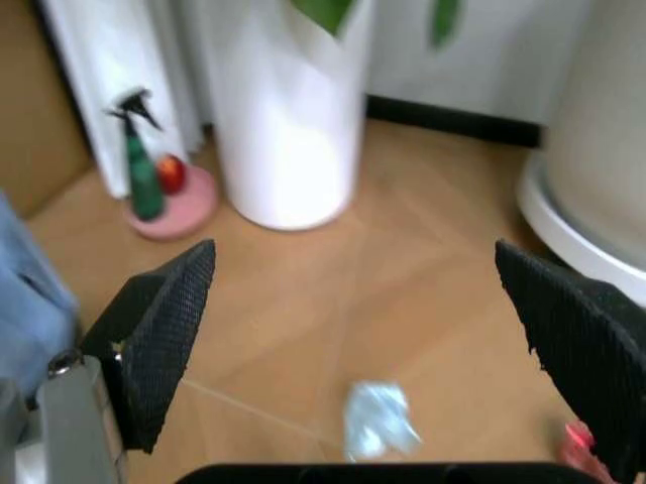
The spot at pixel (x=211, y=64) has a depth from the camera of 63.8 centimeters.
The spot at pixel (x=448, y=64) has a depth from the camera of 98.4 centimeters.
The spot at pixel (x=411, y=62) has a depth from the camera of 101.4 centimeters.
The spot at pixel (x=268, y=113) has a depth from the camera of 63.0 centimeters.
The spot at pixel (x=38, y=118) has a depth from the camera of 77.3 centimeters.
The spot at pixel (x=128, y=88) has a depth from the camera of 74.3 centimeters.
